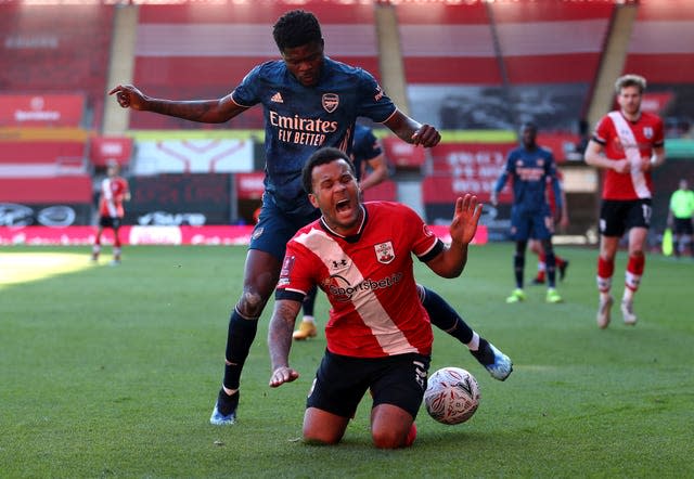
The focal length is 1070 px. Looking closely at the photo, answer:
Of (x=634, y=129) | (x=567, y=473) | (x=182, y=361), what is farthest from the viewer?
(x=634, y=129)

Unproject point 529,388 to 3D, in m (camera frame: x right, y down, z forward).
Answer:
(1.14, 0.93, 6.70)

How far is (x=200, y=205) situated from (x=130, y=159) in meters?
3.72

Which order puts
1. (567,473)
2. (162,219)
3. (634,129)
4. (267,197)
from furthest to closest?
(162,219), (634,129), (267,197), (567,473)

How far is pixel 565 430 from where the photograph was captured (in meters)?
5.27

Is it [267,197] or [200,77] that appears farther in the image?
[200,77]

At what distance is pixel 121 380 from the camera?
7027mm

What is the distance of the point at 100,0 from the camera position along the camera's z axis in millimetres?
45500

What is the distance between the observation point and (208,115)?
234 inches

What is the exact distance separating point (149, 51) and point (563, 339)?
3726cm

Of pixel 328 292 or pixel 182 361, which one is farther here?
pixel 182 361

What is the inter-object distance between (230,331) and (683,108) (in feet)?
128

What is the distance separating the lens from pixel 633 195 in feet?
33.3

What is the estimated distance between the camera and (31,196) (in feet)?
125

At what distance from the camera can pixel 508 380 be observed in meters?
7.01

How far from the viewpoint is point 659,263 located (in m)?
24.2

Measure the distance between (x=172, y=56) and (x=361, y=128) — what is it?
35207 mm

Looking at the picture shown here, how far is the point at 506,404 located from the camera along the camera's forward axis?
240 inches

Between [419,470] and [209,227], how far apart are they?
32043mm

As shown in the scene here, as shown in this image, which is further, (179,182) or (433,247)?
(179,182)

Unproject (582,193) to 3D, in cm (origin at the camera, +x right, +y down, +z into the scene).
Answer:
(921, -180, 4188)

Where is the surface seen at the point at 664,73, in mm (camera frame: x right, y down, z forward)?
(12805, -6720, 43312)

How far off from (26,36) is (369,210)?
42218 millimetres
